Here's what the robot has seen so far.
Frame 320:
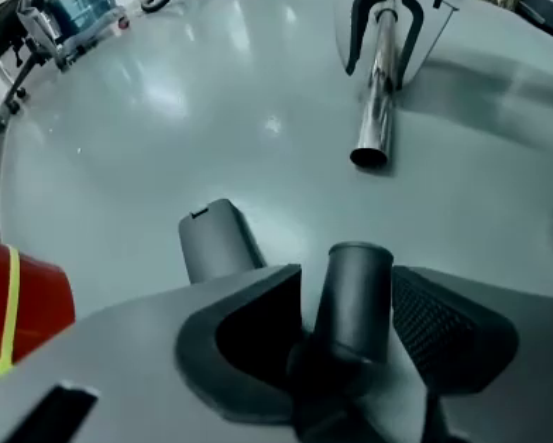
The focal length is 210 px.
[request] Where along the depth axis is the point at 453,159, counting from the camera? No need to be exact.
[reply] 14 centimetres.
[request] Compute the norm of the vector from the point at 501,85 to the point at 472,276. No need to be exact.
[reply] 30 centimetres.
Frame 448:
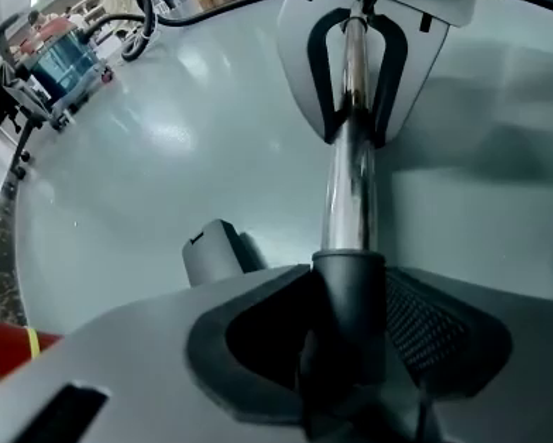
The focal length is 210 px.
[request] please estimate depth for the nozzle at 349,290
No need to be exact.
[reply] 10 centimetres.
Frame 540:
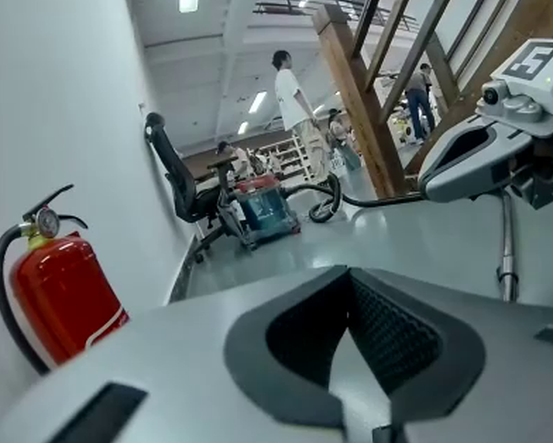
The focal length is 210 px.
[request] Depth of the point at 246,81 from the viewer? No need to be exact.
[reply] 413 centimetres.
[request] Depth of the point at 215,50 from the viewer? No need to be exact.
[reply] 254 centimetres.
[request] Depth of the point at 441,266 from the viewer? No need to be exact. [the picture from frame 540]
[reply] 48 centimetres.
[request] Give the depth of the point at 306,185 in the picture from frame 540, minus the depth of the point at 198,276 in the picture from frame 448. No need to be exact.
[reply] 135 centimetres.
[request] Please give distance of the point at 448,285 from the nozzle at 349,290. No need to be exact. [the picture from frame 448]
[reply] 5 centimetres.
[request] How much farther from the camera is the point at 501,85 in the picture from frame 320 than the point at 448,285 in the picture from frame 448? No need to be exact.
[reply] 9 centimetres.
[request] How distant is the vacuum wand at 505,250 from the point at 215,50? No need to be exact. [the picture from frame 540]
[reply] 368 centimetres.
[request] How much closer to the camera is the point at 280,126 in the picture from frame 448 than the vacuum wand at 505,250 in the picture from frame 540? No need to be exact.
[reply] 9 centimetres.
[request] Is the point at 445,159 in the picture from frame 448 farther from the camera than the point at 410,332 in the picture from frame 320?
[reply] Yes.
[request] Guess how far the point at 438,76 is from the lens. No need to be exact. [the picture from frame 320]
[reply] 18 centimetres.
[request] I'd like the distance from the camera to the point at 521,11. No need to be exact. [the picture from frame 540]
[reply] 17 centimetres.
